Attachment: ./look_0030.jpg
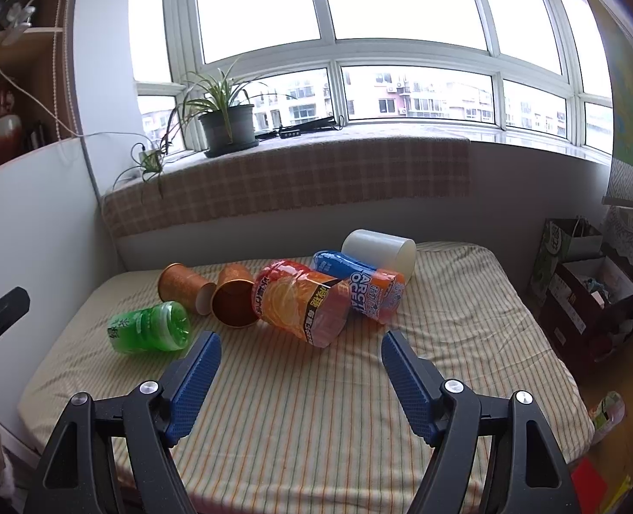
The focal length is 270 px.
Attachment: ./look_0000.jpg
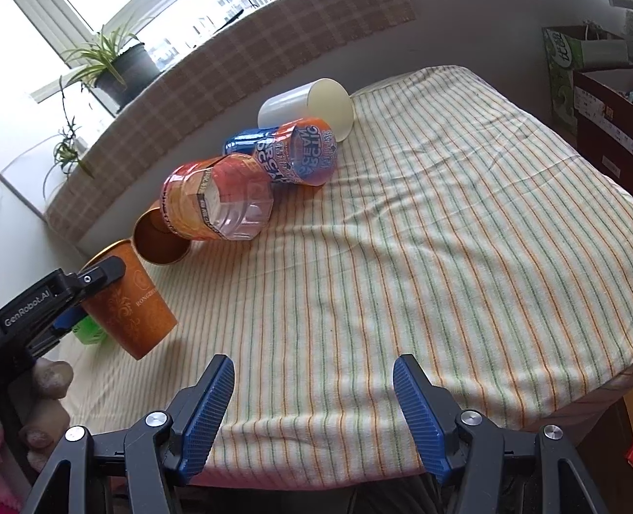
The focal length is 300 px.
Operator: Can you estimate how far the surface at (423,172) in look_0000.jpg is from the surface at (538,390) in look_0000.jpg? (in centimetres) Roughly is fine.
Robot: 18 centimetres
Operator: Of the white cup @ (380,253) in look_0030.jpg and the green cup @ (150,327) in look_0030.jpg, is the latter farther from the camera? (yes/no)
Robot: no
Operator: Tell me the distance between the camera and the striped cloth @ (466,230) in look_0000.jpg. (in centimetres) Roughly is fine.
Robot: 17 centimetres
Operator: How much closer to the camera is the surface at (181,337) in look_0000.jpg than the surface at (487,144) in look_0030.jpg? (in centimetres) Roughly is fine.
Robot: 21 centimetres
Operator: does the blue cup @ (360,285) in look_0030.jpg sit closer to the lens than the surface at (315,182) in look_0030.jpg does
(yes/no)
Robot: yes
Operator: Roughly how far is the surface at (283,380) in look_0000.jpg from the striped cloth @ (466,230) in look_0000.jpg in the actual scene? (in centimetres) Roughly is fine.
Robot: 15 centimetres
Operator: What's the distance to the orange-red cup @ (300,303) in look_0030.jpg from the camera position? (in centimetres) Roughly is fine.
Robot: 27 centimetres
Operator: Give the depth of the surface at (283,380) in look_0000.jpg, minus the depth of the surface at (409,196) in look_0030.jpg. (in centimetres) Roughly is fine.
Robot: -35 centimetres
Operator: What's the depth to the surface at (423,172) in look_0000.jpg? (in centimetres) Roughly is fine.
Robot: 22 centimetres
